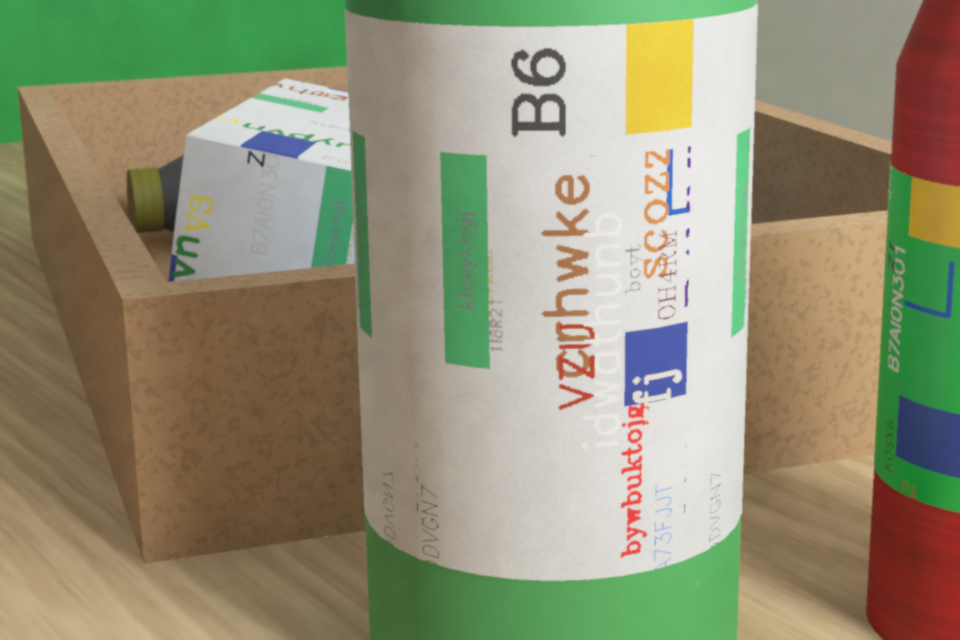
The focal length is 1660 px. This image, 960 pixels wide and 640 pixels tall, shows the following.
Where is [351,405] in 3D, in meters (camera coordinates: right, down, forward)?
(-0.036, 0.024, 0.461)

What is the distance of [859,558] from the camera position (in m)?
0.45

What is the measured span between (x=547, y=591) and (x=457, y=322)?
0.06 meters

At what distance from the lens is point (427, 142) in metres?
0.33

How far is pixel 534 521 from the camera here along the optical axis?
1.132 feet

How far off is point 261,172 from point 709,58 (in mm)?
279

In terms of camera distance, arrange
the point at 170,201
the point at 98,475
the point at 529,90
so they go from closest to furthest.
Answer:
the point at 529,90 < the point at 98,475 < the point at 170,201

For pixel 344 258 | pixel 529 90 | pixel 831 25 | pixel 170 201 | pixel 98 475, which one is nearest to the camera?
pixel 529 90

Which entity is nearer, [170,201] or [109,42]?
[170,201]

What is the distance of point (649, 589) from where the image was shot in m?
0.35

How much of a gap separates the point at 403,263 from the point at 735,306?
0.236 ft

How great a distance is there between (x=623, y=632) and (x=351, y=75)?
0.431 feet

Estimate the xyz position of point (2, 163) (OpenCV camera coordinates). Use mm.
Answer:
(-289, -95, 1006)

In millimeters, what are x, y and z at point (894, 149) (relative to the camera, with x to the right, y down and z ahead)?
(95, -39, 381)

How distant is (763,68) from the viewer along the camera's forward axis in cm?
98.8

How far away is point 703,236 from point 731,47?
0.04 metres

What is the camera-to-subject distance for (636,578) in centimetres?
35.2

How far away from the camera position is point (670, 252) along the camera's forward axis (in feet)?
1.10

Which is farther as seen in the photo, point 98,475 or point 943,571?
point 98,475

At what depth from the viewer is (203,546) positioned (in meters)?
0.46

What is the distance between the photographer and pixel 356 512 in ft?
1.54

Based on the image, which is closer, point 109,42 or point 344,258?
point 344,258

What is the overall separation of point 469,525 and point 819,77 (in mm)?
658
